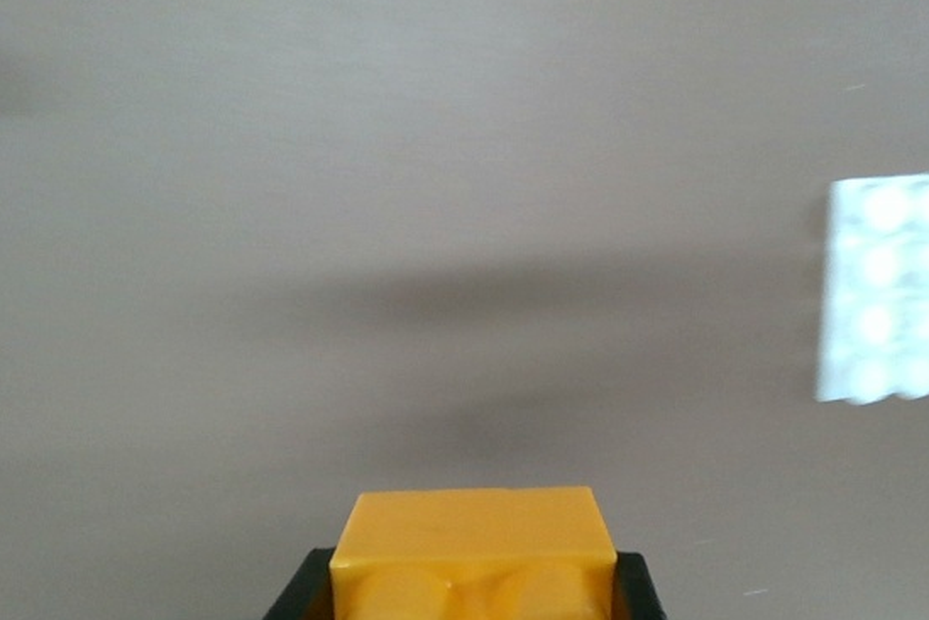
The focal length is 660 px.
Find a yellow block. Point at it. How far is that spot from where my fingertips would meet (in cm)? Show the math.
Where the fingertips would meet: pixel (476, 580), depth ≈ 16.4 cm
Yellow block: pixel (457, 583), depth ≈ 13.8 cm
Forward = object depth − fingertip depth = 13.8 − 16.4 = -2.6 cm
Right of the fingertips ≈ -0.2 cm
Down from the fingertips ≈ -0.9 cm
Total distance = √(forward² + right² + down²) = √((-2.6)² + (-0.2)² + (-0.9)²) = 2.8 cm
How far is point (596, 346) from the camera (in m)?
0.362
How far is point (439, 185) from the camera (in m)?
0.328
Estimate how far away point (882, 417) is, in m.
0.399
